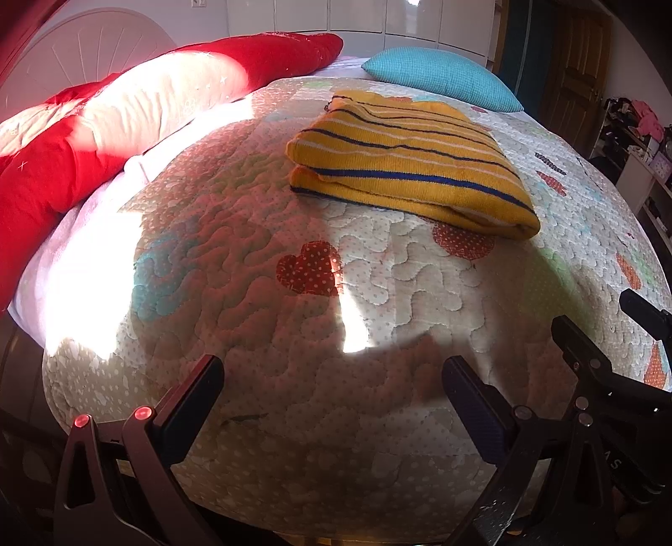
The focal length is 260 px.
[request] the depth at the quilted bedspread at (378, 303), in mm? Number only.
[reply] 142
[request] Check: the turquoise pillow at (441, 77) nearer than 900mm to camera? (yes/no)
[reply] Yes.
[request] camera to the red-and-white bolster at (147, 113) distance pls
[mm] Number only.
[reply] 262
